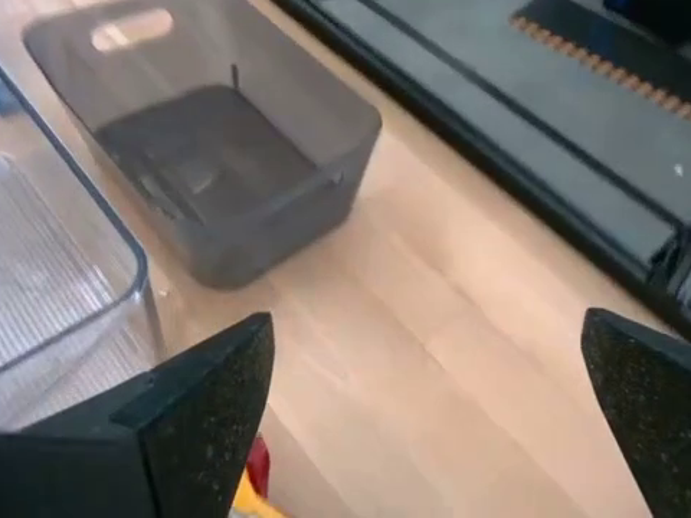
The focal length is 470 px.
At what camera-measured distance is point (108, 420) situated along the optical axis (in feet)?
0.207

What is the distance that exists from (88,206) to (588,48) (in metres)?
2.378

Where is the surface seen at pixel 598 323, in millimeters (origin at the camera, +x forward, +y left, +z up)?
(97, -55, -14)

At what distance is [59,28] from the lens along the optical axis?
0.317 meters

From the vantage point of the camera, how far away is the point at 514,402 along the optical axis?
0.277m

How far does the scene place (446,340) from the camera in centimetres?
29.6

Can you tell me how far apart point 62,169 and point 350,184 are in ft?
0.669

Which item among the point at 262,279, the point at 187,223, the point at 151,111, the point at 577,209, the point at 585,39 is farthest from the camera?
the point at 585,39

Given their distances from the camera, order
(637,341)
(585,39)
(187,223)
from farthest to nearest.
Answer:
(585,39), (187,223), (637,341)

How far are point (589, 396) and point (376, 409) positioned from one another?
0.136 m

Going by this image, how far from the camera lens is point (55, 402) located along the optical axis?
25.8cm

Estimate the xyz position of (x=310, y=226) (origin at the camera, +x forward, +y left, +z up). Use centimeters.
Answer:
(30.9, 2.2, 2.1)

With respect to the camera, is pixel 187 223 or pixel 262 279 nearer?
pixel 187 223

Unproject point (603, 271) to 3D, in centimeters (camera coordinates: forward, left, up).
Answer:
(33.1, -19.1, -0.9)

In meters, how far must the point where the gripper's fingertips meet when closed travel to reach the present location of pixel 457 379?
0.190

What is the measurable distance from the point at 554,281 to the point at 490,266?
0.160 ft

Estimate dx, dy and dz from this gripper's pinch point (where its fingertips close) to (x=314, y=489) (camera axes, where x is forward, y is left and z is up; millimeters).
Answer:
(136, 35, -102)

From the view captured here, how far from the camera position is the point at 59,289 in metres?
0.293

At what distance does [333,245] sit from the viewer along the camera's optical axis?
12.92 inches

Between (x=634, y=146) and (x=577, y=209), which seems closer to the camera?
(x=577, y=209)

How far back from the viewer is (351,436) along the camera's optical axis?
260 millimetres

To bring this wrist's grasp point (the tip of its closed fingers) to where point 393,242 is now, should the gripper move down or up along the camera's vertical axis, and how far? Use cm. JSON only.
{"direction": "up", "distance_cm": 3.0}

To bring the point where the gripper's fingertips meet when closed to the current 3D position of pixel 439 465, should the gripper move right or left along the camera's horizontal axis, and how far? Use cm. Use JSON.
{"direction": "right", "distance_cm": 3.3}

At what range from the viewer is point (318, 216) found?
307 millimetres

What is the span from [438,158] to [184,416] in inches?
13.59

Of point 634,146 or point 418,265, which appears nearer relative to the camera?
point 418,265

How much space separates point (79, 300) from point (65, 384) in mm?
52
